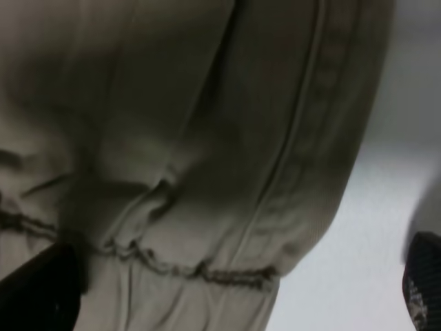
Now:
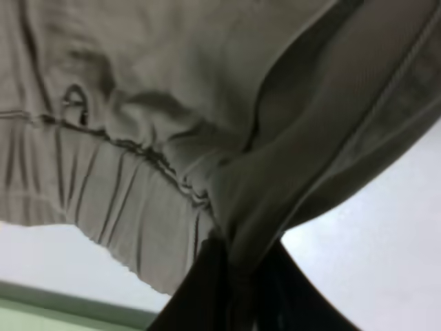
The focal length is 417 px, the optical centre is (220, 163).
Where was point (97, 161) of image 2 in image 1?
out of view
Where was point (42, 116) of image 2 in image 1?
out of view
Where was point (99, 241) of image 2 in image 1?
out of view
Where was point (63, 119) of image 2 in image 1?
out of view
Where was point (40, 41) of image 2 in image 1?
out of view
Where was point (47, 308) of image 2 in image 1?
out of view
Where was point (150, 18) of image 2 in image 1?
out of view
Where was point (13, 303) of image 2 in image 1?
out of view
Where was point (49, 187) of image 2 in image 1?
out of view
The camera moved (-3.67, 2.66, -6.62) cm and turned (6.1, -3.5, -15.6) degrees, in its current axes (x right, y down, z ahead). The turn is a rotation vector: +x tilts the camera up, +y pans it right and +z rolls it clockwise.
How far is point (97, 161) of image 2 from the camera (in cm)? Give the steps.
In image 1: out of view, so can't triangulate
Estimated depth: about 22.7 cm
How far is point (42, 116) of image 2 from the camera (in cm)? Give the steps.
In image 1: out of view, so can't triangulate
Estimated depth: about 22.8 cm
